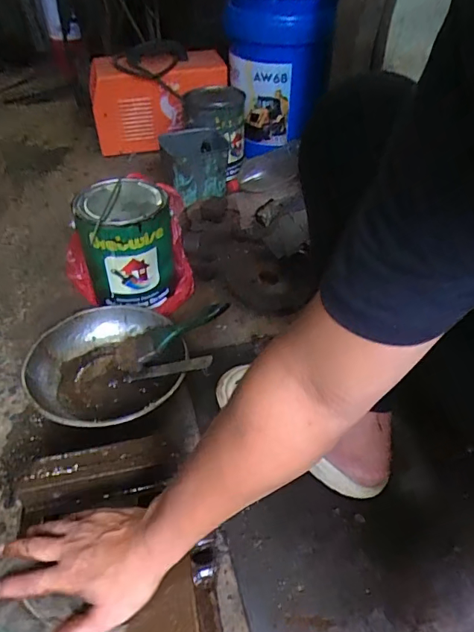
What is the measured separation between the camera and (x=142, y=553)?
39.2cm

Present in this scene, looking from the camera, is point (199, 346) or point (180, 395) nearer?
point (180, 395)

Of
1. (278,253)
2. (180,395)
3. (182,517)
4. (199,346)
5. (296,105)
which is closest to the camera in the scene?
(182,517)

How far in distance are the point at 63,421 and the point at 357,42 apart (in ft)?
2.770

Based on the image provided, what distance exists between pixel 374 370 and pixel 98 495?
393 millimetres

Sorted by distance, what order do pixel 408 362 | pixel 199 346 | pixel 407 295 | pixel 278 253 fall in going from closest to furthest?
pixel 407 295 → pixel 408 362 → pixel 199 346 → pixel 278 253

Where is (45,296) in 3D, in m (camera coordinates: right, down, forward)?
(-0.420, -0.042, 0.981)

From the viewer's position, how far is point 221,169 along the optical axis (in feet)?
3.845

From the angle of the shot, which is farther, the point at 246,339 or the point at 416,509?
the point at 246,339

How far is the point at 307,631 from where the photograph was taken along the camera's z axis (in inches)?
19.65

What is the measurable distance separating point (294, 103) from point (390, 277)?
1.046 metres

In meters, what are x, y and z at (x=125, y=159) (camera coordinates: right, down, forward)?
(-0.381, -0.536, 1.533)

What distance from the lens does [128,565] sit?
0.394 meters

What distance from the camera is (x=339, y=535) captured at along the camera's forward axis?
576 millimetres

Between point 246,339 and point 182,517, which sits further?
point 246,339

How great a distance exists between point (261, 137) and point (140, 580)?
1.213 metres

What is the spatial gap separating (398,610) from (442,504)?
0.162 m

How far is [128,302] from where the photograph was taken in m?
0.863

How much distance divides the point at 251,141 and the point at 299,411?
114.0 cm

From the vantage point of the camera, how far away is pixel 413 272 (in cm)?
23.9

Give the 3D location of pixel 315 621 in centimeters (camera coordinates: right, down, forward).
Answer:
(8.9, 34.5, 50.7)

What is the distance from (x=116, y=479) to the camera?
1.723 ft

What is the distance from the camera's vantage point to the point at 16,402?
2.446 ft
